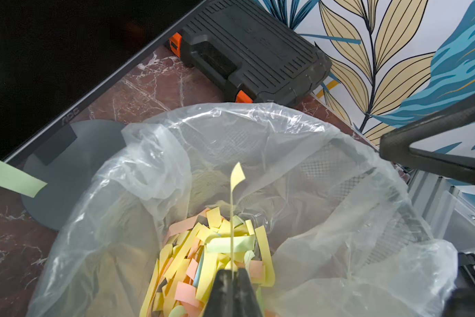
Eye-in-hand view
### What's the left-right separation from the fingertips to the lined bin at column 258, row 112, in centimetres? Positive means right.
+2

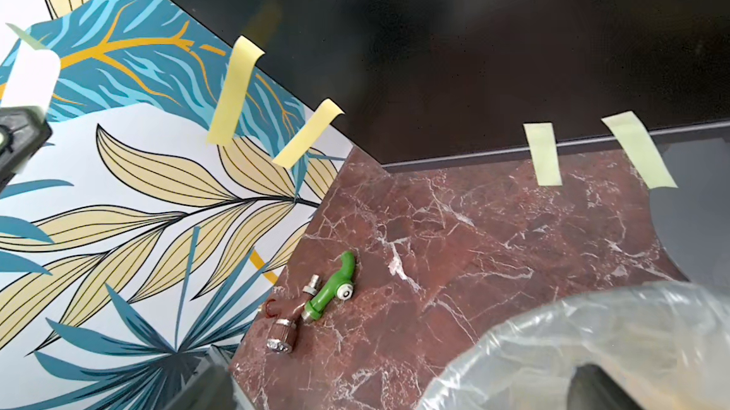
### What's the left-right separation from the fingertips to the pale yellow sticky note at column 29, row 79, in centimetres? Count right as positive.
-18

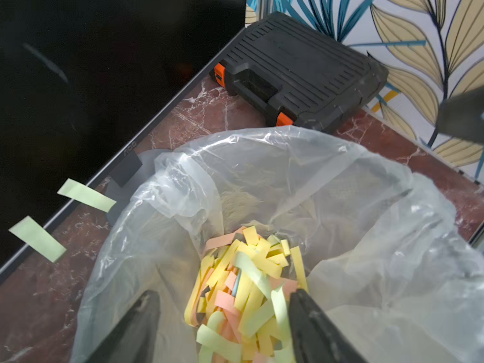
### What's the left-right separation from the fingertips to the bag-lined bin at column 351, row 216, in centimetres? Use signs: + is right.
+11

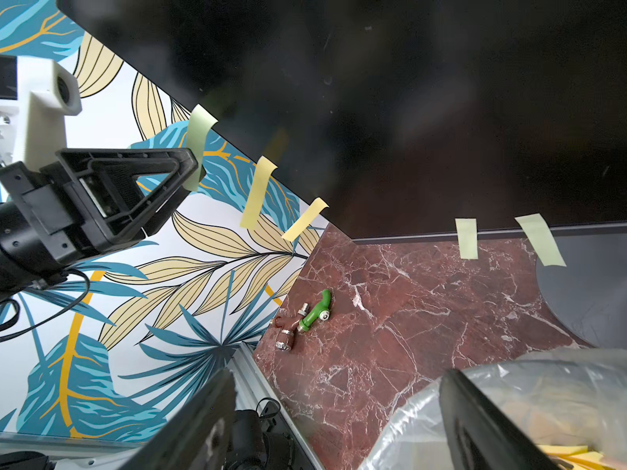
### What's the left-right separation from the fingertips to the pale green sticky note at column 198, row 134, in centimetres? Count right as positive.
-13

